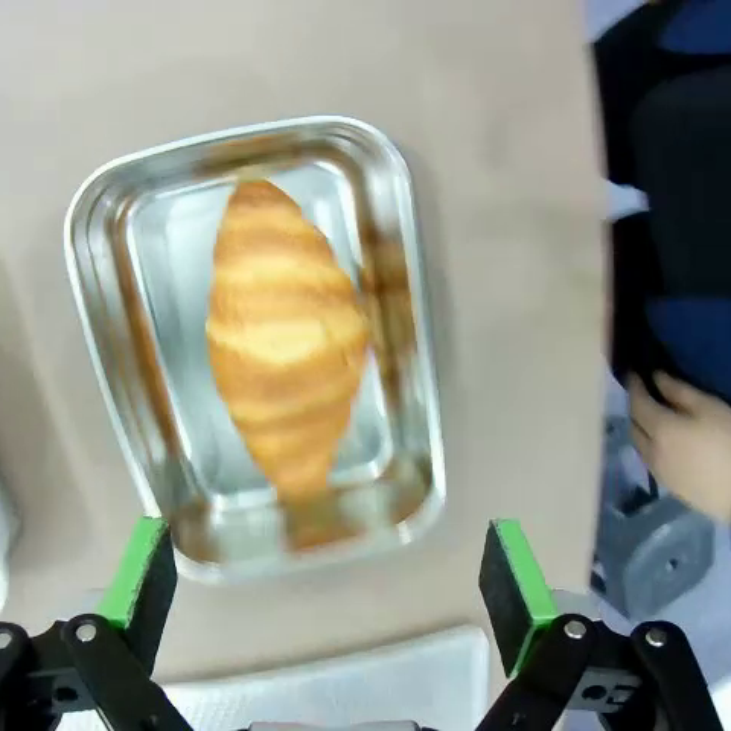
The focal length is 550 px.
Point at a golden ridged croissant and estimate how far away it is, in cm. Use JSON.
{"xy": [287, 323], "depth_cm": 20.7}
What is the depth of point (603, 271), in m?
0.273
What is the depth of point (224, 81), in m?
0.219
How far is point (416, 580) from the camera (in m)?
0.321
